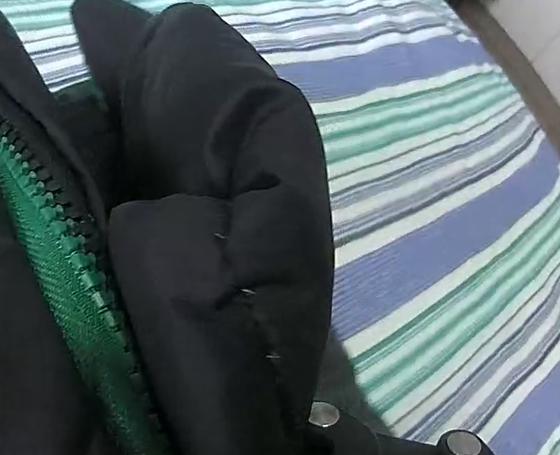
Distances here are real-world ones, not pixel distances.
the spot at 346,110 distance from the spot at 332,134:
0.04 m.
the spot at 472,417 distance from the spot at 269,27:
0.43 m.
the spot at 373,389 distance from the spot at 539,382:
0.22 m.
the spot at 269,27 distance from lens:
0.50 m.
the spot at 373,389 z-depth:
0.35 m.
